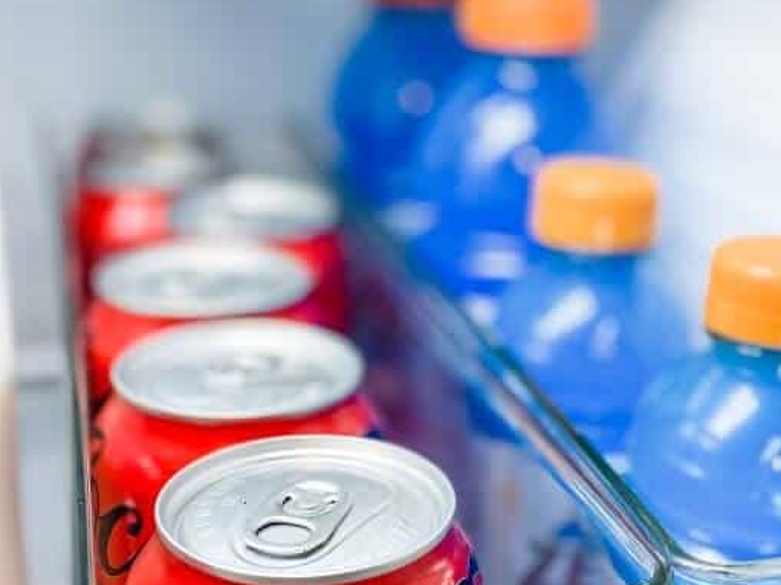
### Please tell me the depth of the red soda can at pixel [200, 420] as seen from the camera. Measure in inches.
Maybe 16.8 inches.

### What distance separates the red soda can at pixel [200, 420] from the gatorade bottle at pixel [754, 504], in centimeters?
They're about 12.9 centimeters apart.

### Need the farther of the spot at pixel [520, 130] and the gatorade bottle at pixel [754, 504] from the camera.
The spot at pixel [520, 130] is farther.

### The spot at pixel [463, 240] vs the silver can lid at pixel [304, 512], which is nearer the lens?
The silver can lid at pixel [304, 512], it seems.

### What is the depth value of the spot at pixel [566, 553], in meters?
Roughly 0.458 meters.

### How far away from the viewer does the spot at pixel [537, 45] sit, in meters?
It's about 0.577 meters away.

